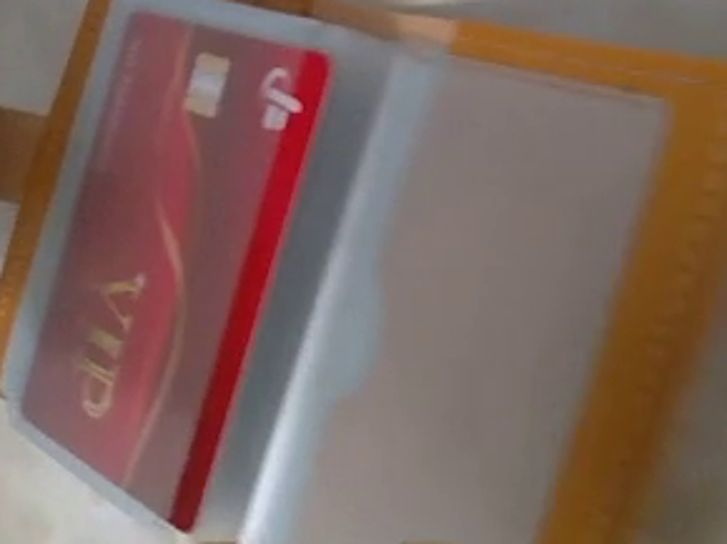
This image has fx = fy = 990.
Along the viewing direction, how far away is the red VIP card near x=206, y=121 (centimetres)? Around 17.8 centimetres.
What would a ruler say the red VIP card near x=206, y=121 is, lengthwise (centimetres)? Maybe 8.5 centimetres.
